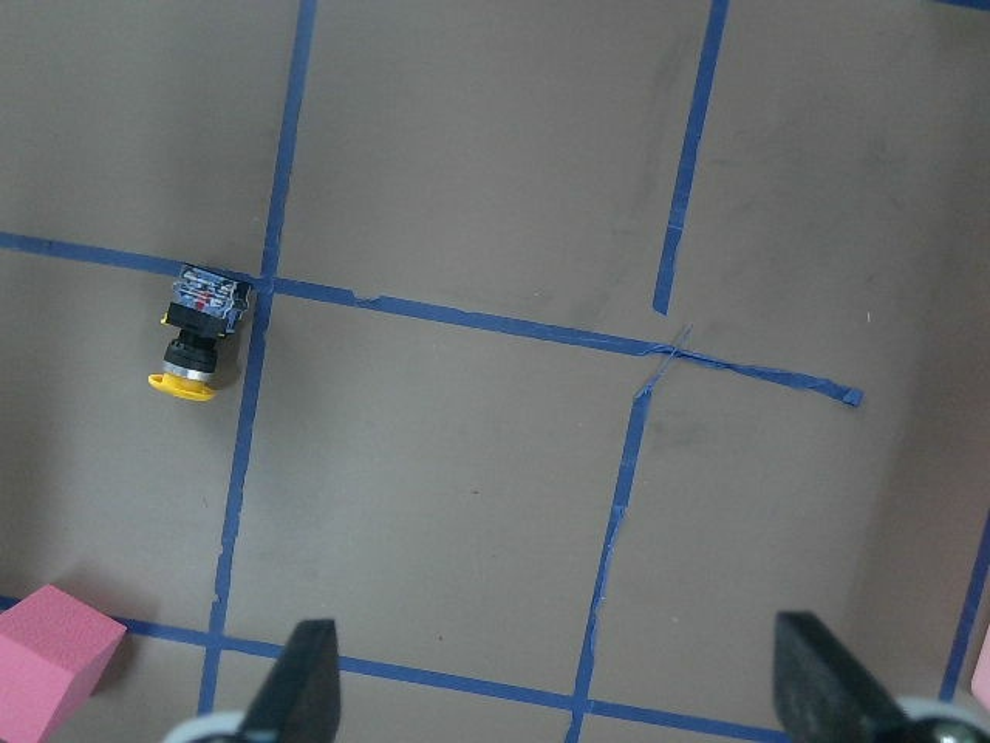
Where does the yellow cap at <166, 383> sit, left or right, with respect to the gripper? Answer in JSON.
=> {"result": "left"}
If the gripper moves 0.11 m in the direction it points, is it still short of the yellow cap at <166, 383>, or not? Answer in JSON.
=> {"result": true}
